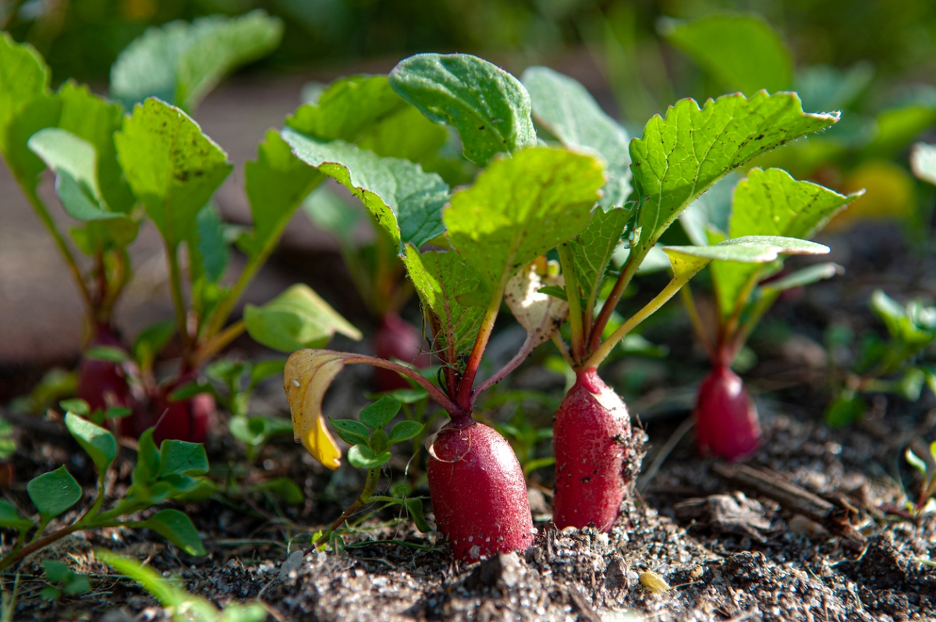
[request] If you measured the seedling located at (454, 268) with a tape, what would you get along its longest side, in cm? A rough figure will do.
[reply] 13 cm
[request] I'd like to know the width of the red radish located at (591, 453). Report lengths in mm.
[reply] 22 mm
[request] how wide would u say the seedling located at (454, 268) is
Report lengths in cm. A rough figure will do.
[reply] 7 cm
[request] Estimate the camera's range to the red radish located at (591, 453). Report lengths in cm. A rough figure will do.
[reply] 29 cm
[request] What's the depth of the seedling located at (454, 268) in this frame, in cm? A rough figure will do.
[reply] 28 cm
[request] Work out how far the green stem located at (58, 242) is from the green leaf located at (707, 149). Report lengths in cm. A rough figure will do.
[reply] 22 cm
